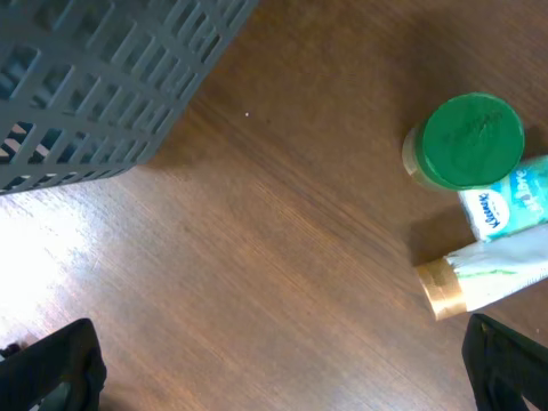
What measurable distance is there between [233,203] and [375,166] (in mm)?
140

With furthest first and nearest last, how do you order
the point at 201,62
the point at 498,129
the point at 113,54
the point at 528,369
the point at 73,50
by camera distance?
the point at 201,62
the point at 498,129
the point at 113,54
the point at 73,50
the point at 528,369

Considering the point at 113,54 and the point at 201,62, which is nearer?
the point at 113,54

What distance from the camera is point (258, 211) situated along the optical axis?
1.188ft

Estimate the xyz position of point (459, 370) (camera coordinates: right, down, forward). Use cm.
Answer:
(17.1, 15.2, 33.4)

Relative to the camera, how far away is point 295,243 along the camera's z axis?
0.357m

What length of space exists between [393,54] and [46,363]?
34.7cm

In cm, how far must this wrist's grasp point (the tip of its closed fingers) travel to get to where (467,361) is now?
4.8

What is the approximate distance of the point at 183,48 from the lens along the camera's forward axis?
265 millimetres

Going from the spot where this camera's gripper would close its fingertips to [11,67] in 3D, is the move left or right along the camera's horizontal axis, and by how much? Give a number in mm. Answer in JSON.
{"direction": "left", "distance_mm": 117}

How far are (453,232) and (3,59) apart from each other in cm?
33.6

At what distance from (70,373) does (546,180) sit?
0.338 meters

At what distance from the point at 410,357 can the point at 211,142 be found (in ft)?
0.919

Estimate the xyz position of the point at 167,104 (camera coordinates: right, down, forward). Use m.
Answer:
(-0.088, -0.083, 0.308)

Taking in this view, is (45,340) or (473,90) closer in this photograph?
(45,340)

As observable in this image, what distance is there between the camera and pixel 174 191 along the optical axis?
1.236ft

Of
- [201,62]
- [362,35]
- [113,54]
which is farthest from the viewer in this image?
[362,35]

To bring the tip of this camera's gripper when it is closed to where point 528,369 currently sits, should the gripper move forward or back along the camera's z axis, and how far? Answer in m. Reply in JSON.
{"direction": "back", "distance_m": 0.025}

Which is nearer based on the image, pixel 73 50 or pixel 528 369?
pixel 528 369

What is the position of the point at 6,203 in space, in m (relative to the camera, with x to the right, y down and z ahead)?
(-0.293, -0.002, 0.411)

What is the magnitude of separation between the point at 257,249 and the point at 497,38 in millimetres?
289

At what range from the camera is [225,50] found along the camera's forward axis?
0.362 m

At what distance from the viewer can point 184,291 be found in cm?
37.9

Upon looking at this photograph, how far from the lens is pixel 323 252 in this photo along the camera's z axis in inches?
13.87

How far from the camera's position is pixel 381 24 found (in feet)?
1.102

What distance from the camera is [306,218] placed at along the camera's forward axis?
1.161 feet

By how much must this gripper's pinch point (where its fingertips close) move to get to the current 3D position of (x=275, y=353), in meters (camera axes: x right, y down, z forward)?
(0.000, 0.112, 0.269)
